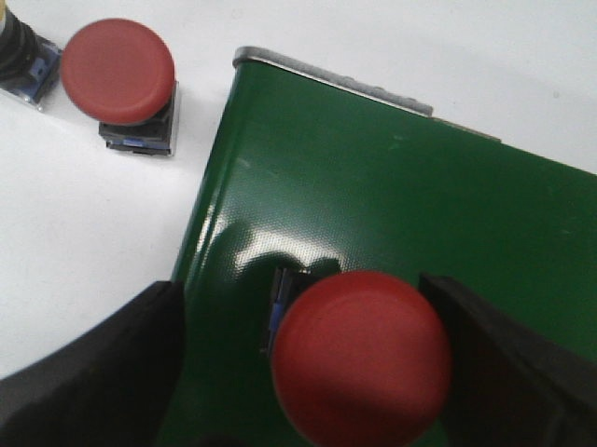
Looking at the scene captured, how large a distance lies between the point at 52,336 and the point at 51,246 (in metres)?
0.043

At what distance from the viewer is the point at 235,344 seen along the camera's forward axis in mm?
165

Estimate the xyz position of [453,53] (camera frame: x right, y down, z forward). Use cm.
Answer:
(9.0, -8.7, 26.8)

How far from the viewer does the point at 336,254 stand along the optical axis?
0.570ft

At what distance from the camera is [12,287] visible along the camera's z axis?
218 millimetres

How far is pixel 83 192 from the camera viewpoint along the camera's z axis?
0.745 ft

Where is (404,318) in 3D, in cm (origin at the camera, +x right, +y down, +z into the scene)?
(2.2, 2.4, 9.6)

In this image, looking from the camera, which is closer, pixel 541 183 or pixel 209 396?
pixel 209 396

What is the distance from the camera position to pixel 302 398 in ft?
0.298

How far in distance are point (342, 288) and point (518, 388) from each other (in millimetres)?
37

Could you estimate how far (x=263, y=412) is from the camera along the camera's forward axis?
16.4 cm

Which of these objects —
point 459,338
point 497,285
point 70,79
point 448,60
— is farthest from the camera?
point 448,60

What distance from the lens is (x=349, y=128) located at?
17.8cm

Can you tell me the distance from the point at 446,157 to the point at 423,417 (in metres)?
0.115

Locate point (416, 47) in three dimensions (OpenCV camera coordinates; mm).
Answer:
(67, -89, 264)

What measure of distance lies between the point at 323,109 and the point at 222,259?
0.226 ft

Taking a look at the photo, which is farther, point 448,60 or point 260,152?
point 448,60

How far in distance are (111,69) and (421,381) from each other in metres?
0.140

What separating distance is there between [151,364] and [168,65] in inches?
4.29

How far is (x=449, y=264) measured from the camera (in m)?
0.181

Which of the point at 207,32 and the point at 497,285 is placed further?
the point at 207,32

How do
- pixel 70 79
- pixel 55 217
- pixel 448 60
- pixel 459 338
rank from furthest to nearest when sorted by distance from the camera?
pixel 448 60 > pixel 55 217 > pixel 70 79 > pixel 459 338

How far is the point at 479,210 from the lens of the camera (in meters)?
0.184
